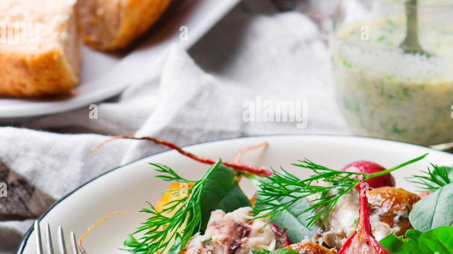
[request] How far away does the glass jar located at (x=443, y=39) sit from the point where this was shot (metres)? Round it. Digits only.
[reply] 0.66
[request] How far away does the dill sprig located at (x=310, y=188) sit from the point where this was shot (metres)? Round it. Digits only.
[reply] 0.53
[request] Distance from the glass jar located at (x=443, y=39) to the dill sprig located at (x=310, y=188) (metres)? Round it. Digits only.
[reply] 0.16
